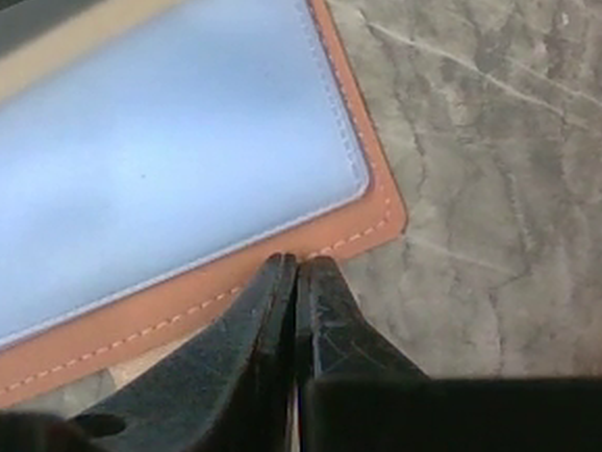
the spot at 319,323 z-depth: 4.2 inches
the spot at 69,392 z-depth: 6.2 inches
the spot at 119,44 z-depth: 5.3 inches
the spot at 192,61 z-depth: 5.4 inches
